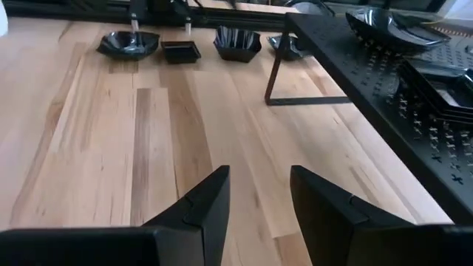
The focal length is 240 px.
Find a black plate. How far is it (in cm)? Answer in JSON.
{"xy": [386, 29], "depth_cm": 25.1}
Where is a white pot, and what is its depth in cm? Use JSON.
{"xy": [4, 21], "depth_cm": 38.6}
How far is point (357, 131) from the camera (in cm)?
37.9
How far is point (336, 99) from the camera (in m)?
0.43
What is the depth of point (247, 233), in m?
0.24
